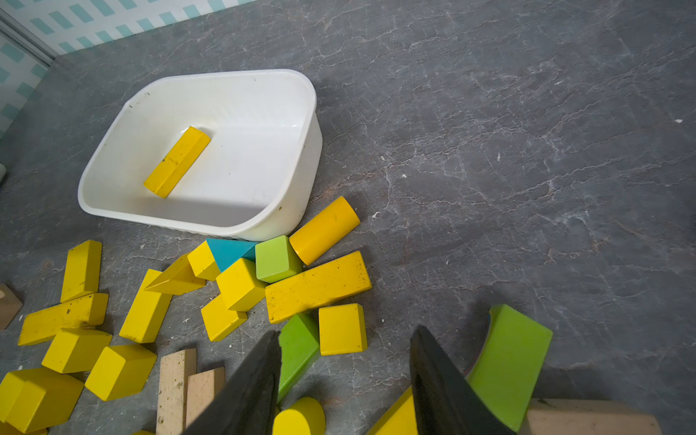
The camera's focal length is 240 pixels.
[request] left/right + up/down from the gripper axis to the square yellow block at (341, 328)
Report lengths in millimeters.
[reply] You'd move 1mm left and 61mm down.
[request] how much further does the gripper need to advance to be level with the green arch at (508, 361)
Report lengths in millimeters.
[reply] Still 32mm.
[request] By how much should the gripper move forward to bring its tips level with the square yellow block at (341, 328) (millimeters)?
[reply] Estimated 58mm.
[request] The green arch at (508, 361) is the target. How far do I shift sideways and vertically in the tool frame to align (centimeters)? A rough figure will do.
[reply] It's 10cm right and 5cm down.
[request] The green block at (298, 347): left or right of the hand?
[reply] The green block at (298, 347)? left.
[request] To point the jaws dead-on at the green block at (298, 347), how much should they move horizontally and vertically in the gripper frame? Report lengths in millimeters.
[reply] Go 33mm left and 75mm down.
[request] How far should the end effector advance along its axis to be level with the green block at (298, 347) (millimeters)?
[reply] 55mm forward.
